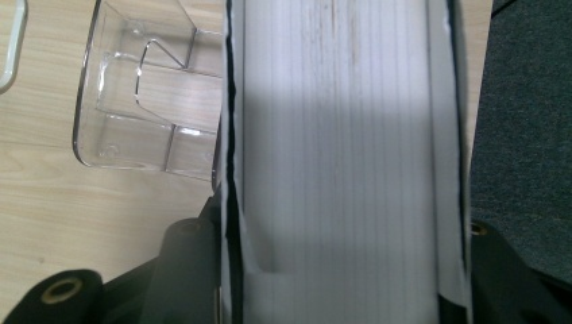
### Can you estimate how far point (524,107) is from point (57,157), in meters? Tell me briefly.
Between point (57,157) and point (524,107), the distance is 1.172 m.

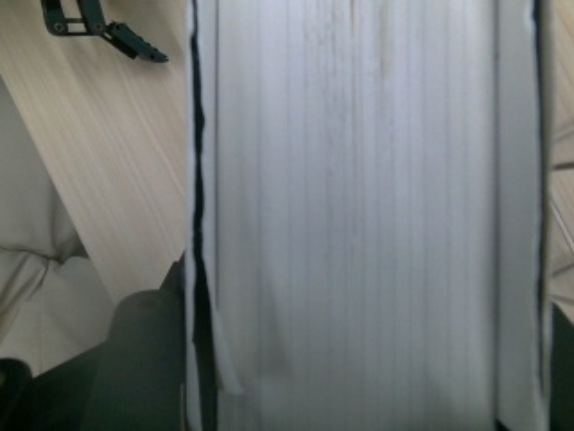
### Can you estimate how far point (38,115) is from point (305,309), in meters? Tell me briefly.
Between point (305,309) and point (38,115), the distance is 0.303 m.

